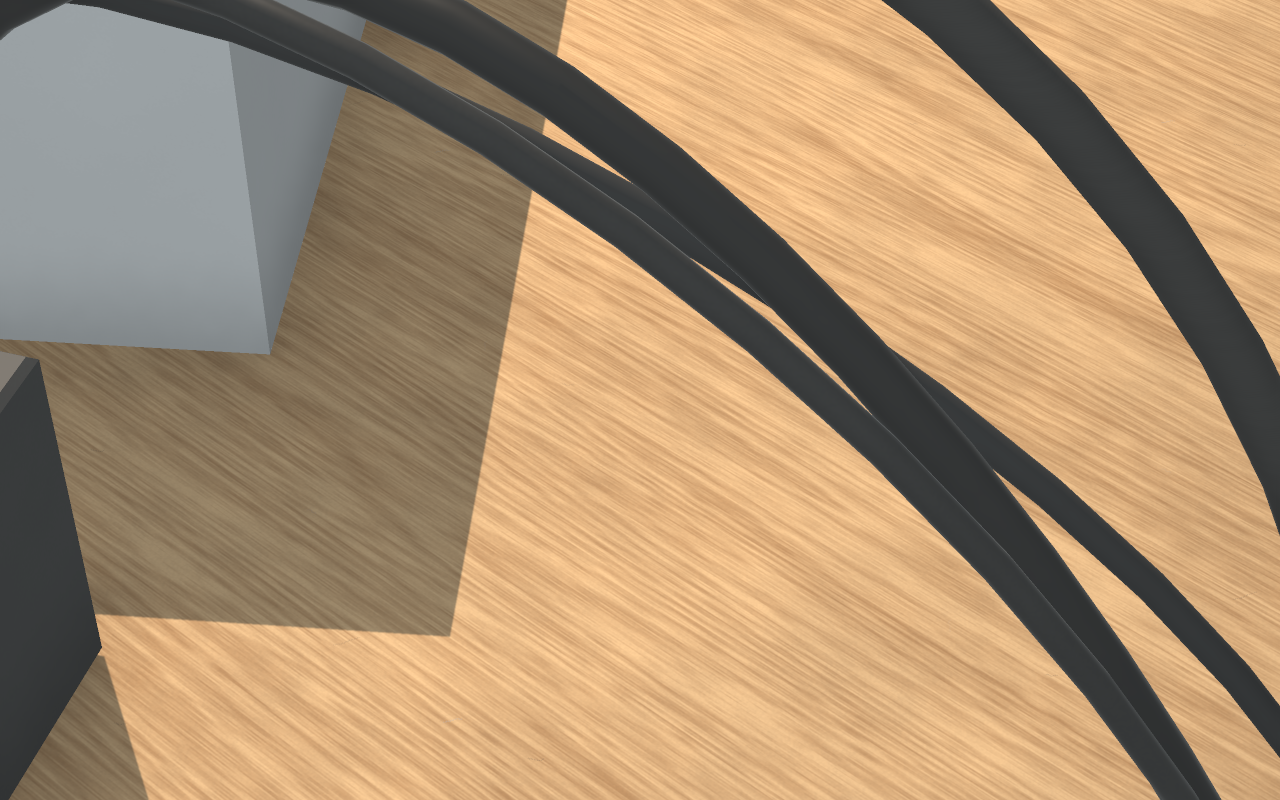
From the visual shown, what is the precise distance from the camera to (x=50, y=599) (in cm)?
60.2

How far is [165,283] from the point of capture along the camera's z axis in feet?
2.325

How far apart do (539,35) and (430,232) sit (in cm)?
11.1

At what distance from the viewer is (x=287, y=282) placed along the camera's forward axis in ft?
2.438

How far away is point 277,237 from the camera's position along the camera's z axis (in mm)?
725

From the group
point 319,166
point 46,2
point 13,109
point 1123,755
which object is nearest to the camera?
point 46,2

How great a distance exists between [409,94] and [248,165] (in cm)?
34.7

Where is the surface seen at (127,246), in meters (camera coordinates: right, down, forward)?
(-0.145, -0.043, 0.700)

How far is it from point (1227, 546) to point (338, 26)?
330 mm

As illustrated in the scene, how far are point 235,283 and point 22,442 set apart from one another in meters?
0.145

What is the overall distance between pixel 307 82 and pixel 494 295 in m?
0.088

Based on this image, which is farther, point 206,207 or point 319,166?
point 319,166

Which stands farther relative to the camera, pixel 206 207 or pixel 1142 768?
pixel 206 207

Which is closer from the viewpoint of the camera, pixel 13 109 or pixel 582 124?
pixel 582 124

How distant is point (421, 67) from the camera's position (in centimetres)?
83.0

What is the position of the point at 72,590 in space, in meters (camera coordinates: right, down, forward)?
(-0.141, 0.047, 0.613)

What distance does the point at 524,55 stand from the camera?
0.389 m

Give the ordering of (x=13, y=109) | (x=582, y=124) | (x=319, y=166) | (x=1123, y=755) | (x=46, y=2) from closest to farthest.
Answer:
(x=582, y=124) < (x=46, y=2) < (x=1123, y=755) < (x=13, y=109) < (x=319, y=166)

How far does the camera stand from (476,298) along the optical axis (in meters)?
0.743

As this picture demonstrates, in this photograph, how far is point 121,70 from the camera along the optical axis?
0.658m

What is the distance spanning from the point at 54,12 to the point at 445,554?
0.578 ft

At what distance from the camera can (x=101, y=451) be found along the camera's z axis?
2.277 ft

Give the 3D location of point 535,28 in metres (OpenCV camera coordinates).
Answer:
(-0.036, -0.127, 0.847)
